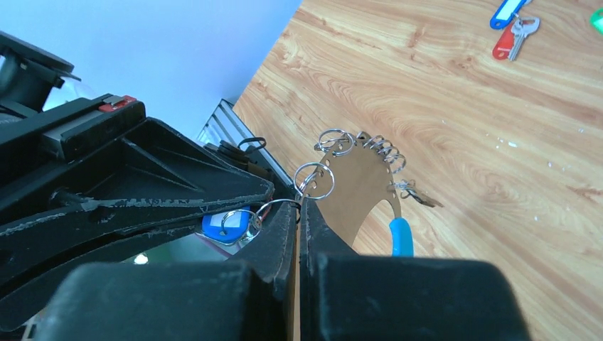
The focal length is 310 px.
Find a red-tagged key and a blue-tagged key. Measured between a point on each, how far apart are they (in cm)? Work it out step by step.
Red-tagged key: pixel (503, 46), depth ~ 35.0 cm
Blue-tagged key: pixel (501, 20), depth ~ 35.9 cm
Difference in the image plane ~ 3.4 cm
Depth difference = 35.9 - 35.0 = 0.9 cm
Total distance = sqrt(difference in the image plane**2 + depth difference**2) = sqrt(3.4**2 + 0.9**2) = 3.5 cm
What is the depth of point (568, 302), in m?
0.26
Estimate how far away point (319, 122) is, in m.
0.51
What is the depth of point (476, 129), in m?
0.35
